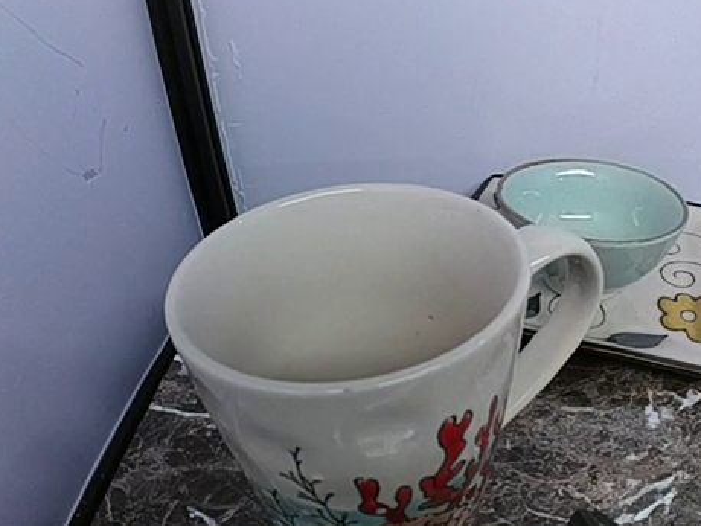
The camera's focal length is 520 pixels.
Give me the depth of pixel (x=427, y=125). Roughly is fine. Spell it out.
Forty-five centimetres
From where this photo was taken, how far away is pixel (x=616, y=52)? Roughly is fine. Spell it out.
Thirty-nine centimetres
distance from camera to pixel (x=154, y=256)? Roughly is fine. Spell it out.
Forty-one centimetres
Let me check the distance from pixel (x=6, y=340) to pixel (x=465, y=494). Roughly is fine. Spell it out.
Twenty-four centimetres
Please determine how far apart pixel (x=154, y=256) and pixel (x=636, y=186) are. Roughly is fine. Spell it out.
Thirty-seven centimetres
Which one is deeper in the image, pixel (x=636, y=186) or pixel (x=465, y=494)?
Pixel (x=636, y=186)
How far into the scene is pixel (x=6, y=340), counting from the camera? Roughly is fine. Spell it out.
Twenty-four centimetres
